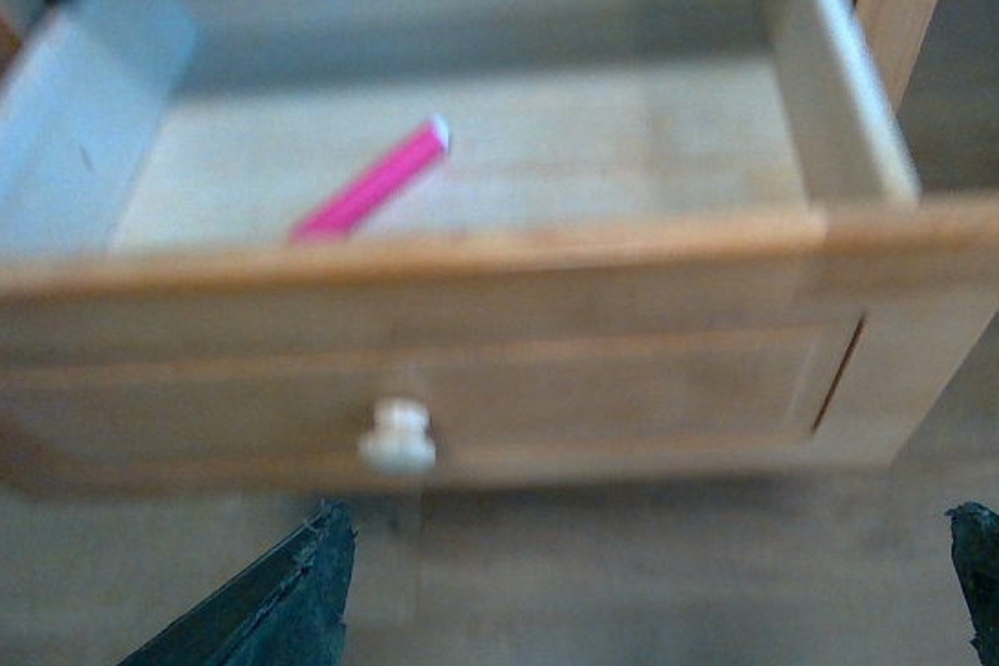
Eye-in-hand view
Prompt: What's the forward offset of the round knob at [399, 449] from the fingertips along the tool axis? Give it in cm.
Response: To be level with the round knob at [399, 449], the gripper must still advance 11.6 centimeters.

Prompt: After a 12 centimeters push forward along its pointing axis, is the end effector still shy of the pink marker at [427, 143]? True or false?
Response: True.

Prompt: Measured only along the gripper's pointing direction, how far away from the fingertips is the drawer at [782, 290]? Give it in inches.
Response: Counting only the direction the gripper points, the drawer at [782, 290] is ahead of the jaw tips by 4.3 inches.

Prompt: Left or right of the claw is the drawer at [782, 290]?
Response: Horizontally, the drawer at [782, 290] is offset from the gripper to the right.

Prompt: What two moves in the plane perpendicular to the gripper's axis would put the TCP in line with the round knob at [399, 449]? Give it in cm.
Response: To line the gripper up with the round knob at [399, 449] in its own frame, it should move 6.8 centimeters to the left and 7.6 centimeters down.

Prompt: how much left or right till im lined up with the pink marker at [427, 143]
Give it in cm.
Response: Measured sideways from the fingers, the position of the pink marker at [427, 143] is 8.8 centimeters to the left.

